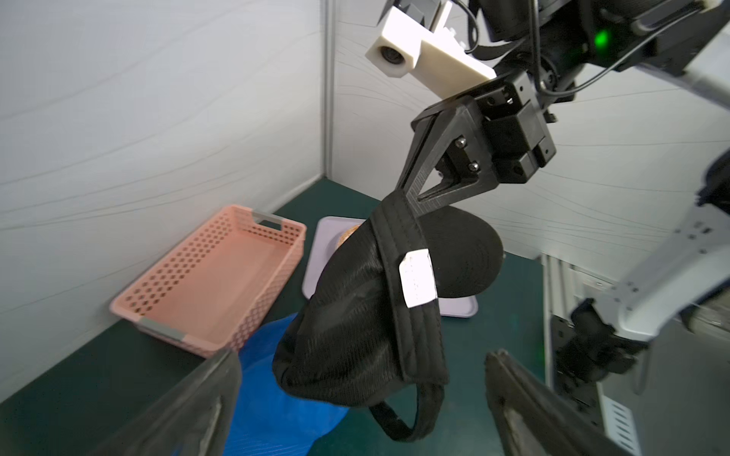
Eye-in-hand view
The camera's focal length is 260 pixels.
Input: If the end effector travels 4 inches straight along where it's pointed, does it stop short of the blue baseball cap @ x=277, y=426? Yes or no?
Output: yes
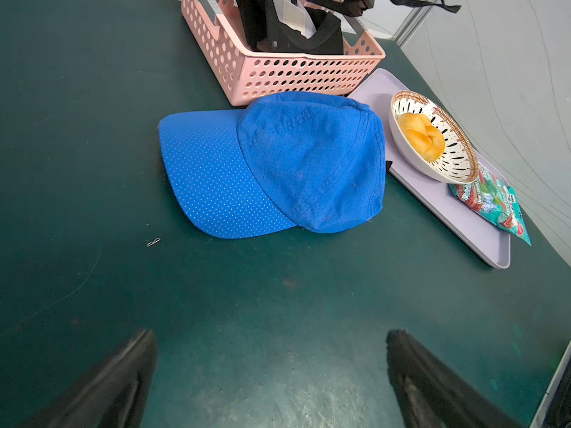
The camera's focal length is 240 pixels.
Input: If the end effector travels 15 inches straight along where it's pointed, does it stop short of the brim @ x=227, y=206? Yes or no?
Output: no
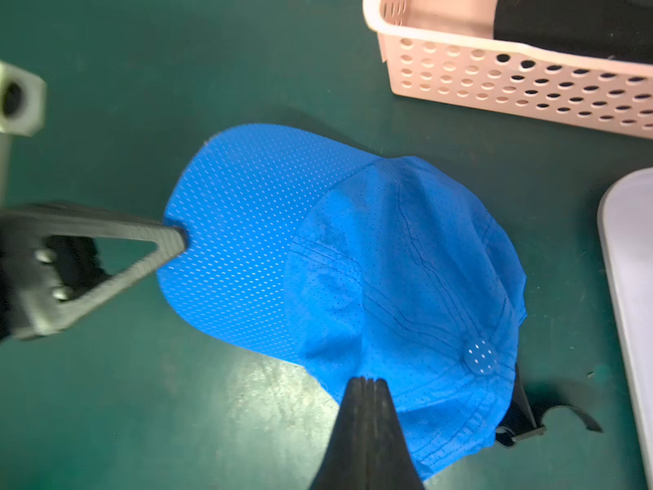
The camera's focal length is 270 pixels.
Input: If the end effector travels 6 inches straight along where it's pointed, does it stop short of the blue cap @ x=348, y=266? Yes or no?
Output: no
